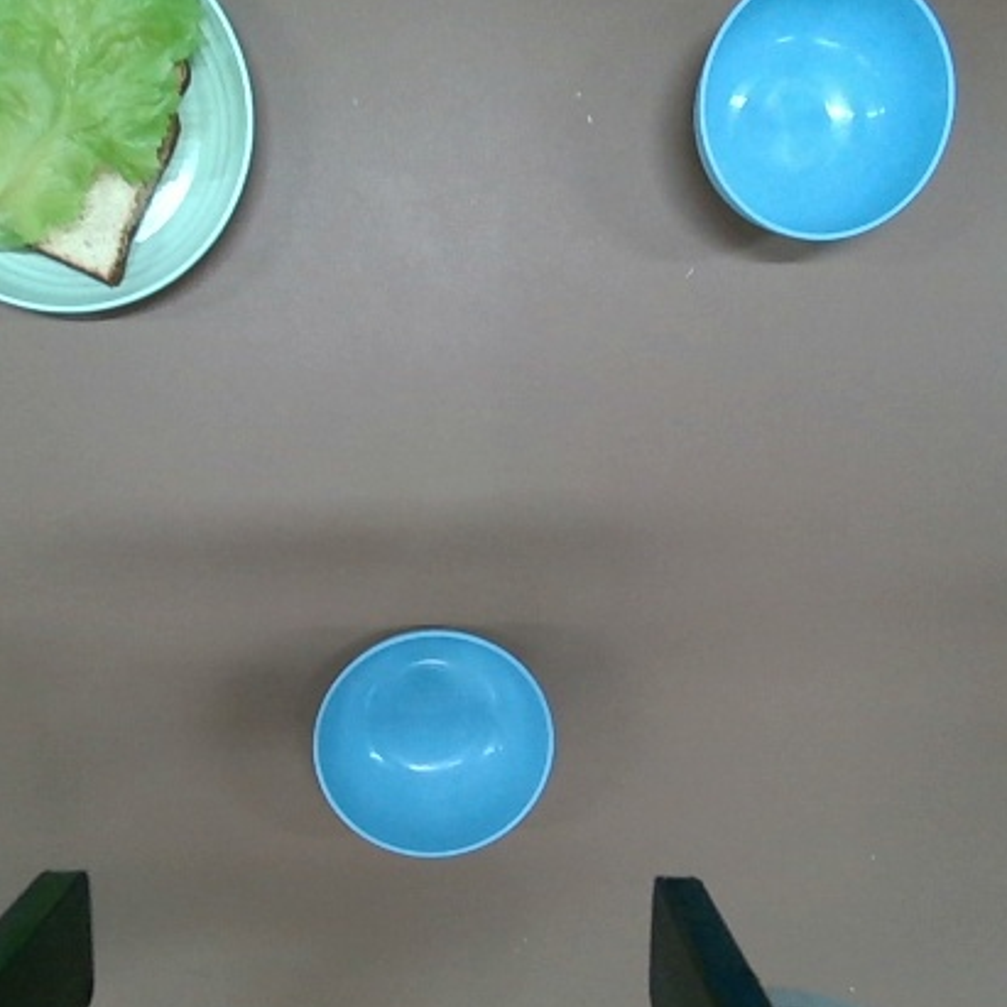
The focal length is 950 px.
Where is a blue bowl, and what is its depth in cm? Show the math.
Position in the image: (829, 84)
Endpoints: (697, 99), (954, 99)
Size in pixels = 954 - 697 = 257 px
Actual size ≈ 13.4 cm
Depth = focal length * actual size / size in pixels = 950 * 13.4 / 257 = 49.5 cm
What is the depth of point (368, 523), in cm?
56.2
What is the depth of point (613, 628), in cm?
58.3
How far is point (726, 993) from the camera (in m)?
0.12
